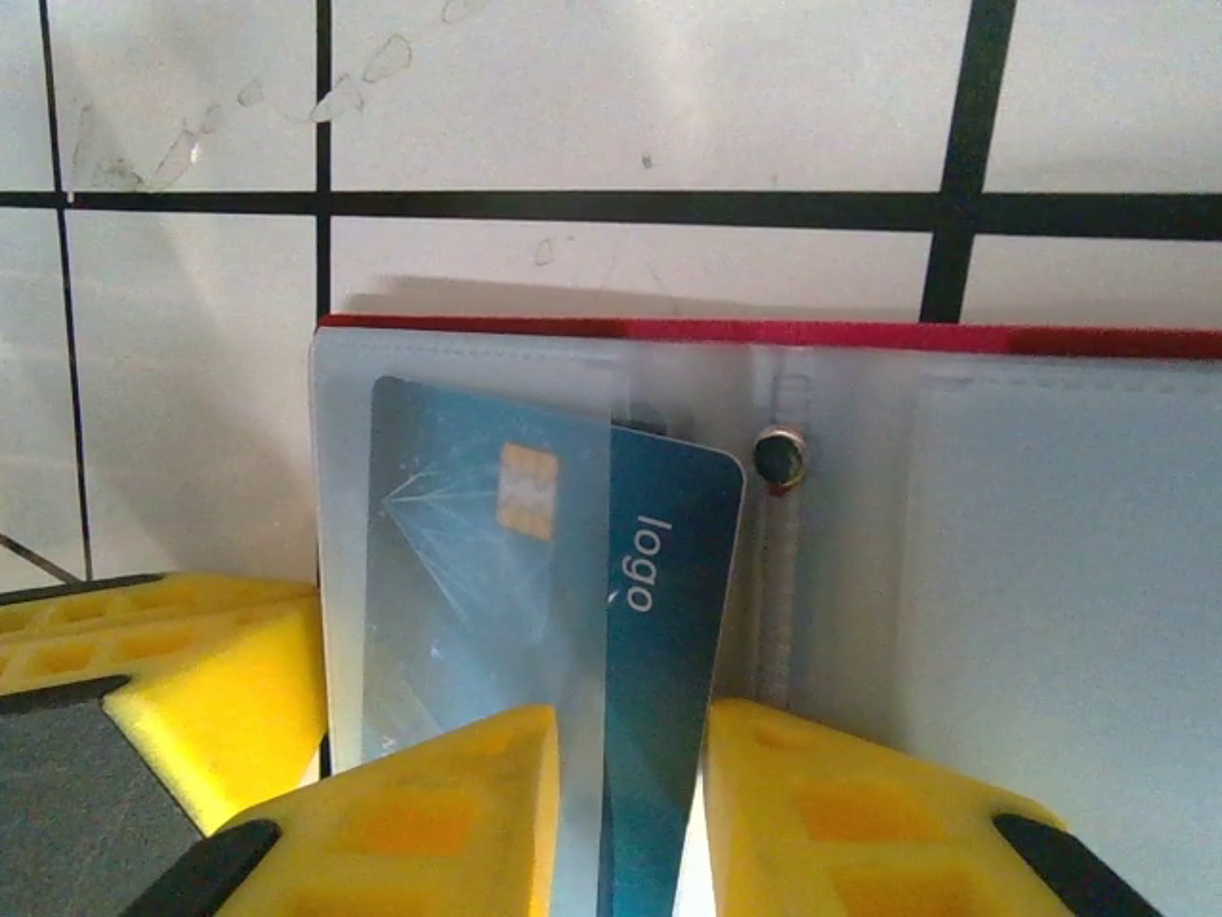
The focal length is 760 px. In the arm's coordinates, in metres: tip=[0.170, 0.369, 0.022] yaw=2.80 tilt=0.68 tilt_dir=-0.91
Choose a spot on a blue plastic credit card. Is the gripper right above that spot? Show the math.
Blue plastic credit card: pixel (659, 575)
Where the gripper would land: (627, 745)
Gap right in the picture ≈ 0.008 m
Gap up in the picture ≈ 0.023 m
Picture right, in the arm's axes = (cos(yaw), sin(yaw)) = (cos(2.80), sin(2.80)) = (-0.942, 0.335)
Picture up, in the arm's axes = (-sin(yaw), cos(yaw)) = (-0.335, -0.942)
Move = gap right × picture right + gap up × picture up = 0.008 × (-0.942, 0.335) + 0.023 × (-0.335, -0.942) = (-0.015, -0.019) m
Target = tip + move = (0.170, 0.369) + (-0.015, -0.019) = (0.155, 0.350) m
Length of the move = √((-0.015)² + (-0.019)²) = 0.024 m
Lined up (within 0.02 m)? 0.024 ≥ 0.02, so no
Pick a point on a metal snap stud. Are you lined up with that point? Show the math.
Metal snap stud: pixel (778, 461)
Where the gripper would land: (627, 745)
Gap right in the picture ≈ 0.019 m
Gap up in the picture ≈ 0.035 m
Picture right, in the arm's axes = (cos(yaw), sin(yaw)) = (cos(2.80), sin(2.80)) = (-0.942, 0.335)
Picture up, in the arm's axes = (-sin(yaw), cos(yaw)) = (-0.335, -0.942)
Move = gap right × picture right + gap up × picture up = 0.019 × (-0.942, 0.335) + 0.035 × (-0.335, -0.942) = (-0.030, -0.027) m
Target = tip + move = (0.170, 0.369) + (-0.030, -0.027) = (0.140, 0.342) m
Length of the move = √((-0.030)² + (-0.027)²) = 0.040 m
Lined up (within 0.02 m)? 0.040 ≥ 0.02, so no
